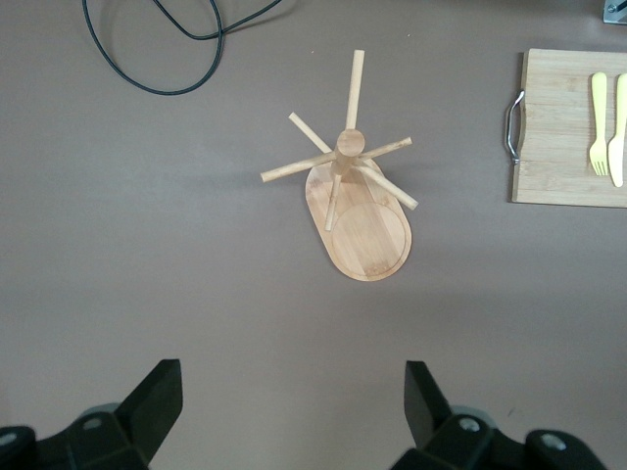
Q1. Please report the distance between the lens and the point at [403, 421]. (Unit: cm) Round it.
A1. ~65 centimeters

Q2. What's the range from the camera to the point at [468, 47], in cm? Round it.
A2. ~60 centimeters

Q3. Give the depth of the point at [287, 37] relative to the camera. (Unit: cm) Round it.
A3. ~60 centimeters

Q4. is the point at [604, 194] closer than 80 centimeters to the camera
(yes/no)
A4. yes

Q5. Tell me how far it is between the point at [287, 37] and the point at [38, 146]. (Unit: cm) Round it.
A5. ~44 centimeters

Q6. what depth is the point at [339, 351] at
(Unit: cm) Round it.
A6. ~64 centimeters

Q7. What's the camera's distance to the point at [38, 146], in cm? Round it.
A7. ~62 centimeters

